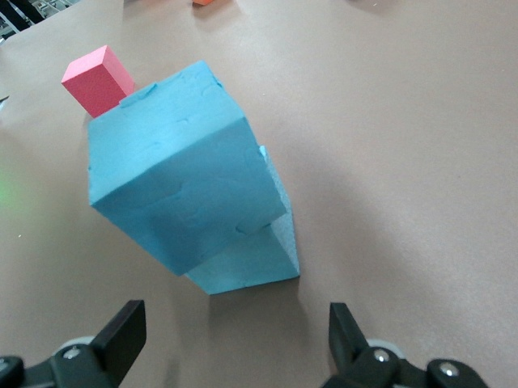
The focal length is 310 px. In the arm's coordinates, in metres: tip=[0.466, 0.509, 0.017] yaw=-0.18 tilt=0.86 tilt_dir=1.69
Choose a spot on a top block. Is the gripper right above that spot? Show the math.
Top block: pixel (180, 187)
Where the gripper would land: (258, 324)
Offset right in the picture ≈ 0.009 m (measured parallel to the ground, though from here the point appears left of the landing spot)
Offset up in the picture ≈ 0.016 m
Picture right, in the arm's axes = (cos(yaw), sin(yaw)) = (cos(-0.18), sin(-0.18)) = (0.984, -0.179)
Picture up, in the arm's axes = (-sin(yaw), cos(yaw)) = (0.179, 0.984)
Move = offset right × picture right + offset up × picture up = 0.009 × (0.984, -0.179) + 0.016 × (0.179, 0.984) = (0.012, 0.014) m
Goal = tip + move = (0.466, 0.509) + (0.012, 0.014) = (0.478, 0.523) m
Length of the move = √(0.012² + 0.014²) = 0.018 m
Lined up (within 0.02 m)? 0.018 < 0.02, so yes
